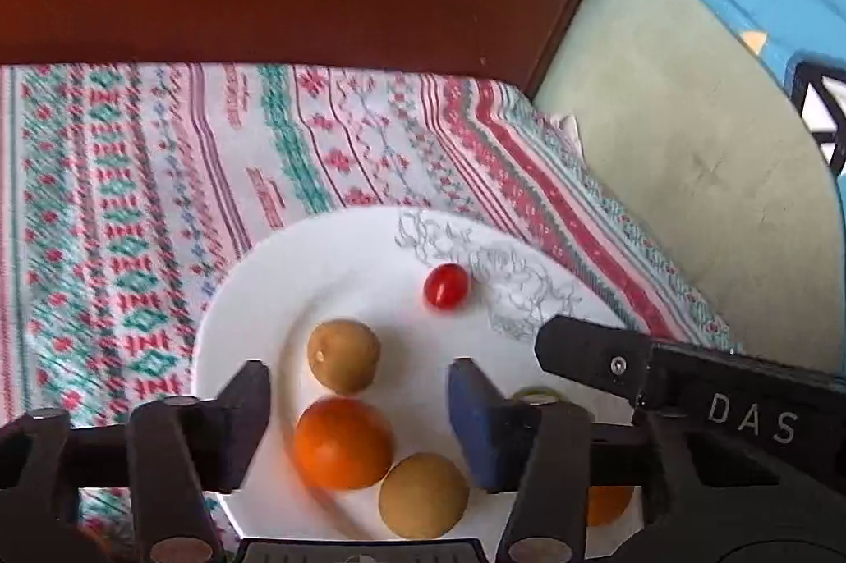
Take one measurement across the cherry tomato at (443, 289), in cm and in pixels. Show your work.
Actual size ≈ 2.2 cm
Edges: (429, 304), (464, 269)
Size in the image = √((464 - 429)² + (304 - 269)²) = 49 px
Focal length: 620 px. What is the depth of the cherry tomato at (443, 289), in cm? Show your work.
Distance from the camera = focal length · actual size / size in the image = 620 · 2.2 / 49 = 27.8 cm
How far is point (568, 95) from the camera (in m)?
0.439
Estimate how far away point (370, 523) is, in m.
0.183
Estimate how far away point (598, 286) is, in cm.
31.6
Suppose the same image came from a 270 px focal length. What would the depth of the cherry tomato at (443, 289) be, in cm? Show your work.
Distance from the camera = focal length · actual size / size in the image = 270 · 2.2 / 49 = 12.1 cm
